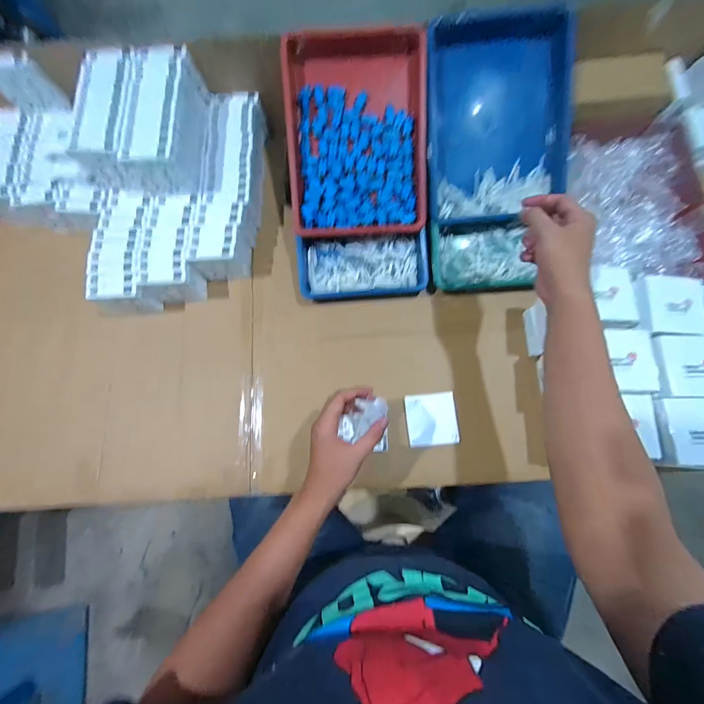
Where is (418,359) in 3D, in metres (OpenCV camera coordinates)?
(0.125, 0.014, 0.613)

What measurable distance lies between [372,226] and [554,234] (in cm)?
31.0

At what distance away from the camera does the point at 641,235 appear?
59.3cm

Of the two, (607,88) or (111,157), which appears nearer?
(111,157)

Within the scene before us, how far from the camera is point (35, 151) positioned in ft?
2.029

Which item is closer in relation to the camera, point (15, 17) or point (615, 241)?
point (615, 241)

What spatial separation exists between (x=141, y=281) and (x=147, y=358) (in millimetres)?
156

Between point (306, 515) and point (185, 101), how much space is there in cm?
68.6

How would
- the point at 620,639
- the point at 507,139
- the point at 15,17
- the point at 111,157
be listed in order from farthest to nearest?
the point at 15,17, the point at 507,139, the point at 111,157, the point at 620,639

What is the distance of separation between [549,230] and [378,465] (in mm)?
451

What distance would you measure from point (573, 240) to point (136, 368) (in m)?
0.745

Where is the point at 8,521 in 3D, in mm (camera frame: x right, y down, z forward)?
(-1306, 642, 1236)

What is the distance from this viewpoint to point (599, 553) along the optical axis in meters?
0.314

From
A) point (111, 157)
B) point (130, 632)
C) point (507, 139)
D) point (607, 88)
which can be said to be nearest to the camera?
point (111, 157)

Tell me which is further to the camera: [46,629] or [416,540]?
[46,629]

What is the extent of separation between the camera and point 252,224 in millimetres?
632

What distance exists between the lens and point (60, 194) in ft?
1.945

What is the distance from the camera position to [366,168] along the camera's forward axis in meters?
0.589

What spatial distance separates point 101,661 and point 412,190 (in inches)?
69.32

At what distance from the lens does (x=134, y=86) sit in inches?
21.05

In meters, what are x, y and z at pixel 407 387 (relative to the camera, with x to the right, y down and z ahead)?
(0.104, 0.067, 0.612)

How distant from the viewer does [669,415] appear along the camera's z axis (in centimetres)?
43.4

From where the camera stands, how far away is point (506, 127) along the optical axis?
591 millimetres
